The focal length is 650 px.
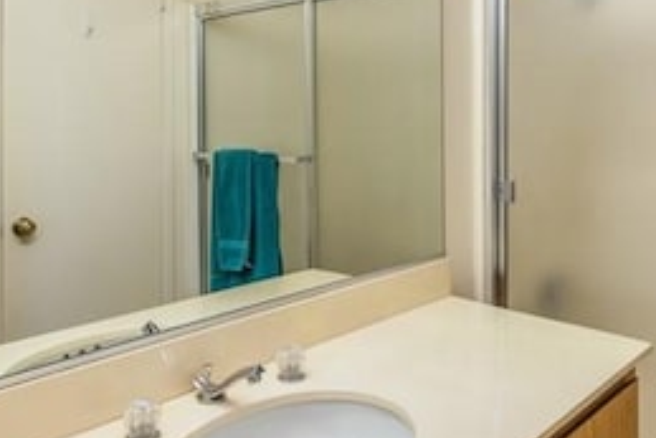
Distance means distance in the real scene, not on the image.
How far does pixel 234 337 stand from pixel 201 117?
421mm

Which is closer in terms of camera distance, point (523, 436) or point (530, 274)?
point (523, 436)

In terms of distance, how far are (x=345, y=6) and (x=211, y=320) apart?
766mm

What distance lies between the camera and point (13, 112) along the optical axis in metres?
1.07

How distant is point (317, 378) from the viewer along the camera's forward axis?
1261mm

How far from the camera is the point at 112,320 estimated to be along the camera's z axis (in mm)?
1184

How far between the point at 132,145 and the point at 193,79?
6.4 inches

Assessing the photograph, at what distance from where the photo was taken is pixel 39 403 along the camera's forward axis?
1053 mm

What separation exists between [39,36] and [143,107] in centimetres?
20

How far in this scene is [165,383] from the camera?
1.19 meters

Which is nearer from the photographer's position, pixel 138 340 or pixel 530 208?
pixel 138 340

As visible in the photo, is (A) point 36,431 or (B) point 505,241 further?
(B) point 505,241

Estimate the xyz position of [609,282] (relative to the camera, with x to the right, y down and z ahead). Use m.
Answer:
(0.76, 0.16, 1.67)

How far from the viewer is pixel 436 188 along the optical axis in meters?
1.75

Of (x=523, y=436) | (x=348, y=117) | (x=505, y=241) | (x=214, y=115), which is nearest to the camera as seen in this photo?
(x=523, y=436)

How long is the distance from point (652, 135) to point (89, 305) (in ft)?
4.28

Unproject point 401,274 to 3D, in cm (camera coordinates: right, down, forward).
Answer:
(19, 13, 162)

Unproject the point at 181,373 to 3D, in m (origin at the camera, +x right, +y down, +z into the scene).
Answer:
(-0.24, 0.26, 1.21)

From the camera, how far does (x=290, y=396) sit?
1.20 m

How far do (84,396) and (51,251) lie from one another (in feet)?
0.77

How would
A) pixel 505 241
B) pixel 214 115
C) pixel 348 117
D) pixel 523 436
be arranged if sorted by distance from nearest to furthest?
pixel 523 436, pixel 214 115, pixel 348 117, pixel 505 241

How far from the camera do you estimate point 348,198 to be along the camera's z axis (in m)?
1.58

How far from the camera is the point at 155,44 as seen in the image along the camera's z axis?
119 centimetres
